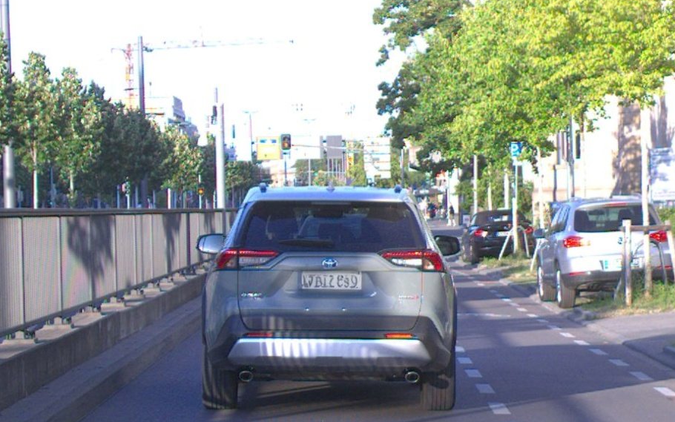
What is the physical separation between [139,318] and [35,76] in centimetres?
4590

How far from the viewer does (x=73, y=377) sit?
1954 cm

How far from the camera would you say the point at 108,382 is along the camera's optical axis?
19.0 meters

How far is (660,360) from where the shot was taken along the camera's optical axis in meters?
25.2

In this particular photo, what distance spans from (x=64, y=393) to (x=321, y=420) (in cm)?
186

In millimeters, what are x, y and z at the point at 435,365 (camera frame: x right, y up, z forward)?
(667, -1043, 17314)

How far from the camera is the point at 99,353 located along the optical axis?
21339mm

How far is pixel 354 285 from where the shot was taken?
686 inches

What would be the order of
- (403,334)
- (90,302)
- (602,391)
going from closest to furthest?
1. (403,334)
2. (602,391)
3. (90,302)

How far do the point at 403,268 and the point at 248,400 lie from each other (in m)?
1.55

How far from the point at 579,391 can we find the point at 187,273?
44.7 feet

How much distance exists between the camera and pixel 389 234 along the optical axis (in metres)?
18.0

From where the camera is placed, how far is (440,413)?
18.2 meters

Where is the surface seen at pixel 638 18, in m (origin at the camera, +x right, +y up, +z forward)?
(4.13, 2.63, 34.86)

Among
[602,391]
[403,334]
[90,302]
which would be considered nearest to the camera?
[403,334]

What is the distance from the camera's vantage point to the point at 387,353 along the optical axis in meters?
17.3

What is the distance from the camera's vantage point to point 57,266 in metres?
20.0

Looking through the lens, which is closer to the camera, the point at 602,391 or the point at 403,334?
the point at 403,334

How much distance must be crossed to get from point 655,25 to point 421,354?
60.0 feet

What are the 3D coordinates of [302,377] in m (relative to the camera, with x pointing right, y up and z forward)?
(-0.24, -1.14, 17.48)

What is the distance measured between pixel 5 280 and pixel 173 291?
537 inches

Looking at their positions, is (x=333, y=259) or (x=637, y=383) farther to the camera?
(x=637, y=383)

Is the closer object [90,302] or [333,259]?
[333,259]
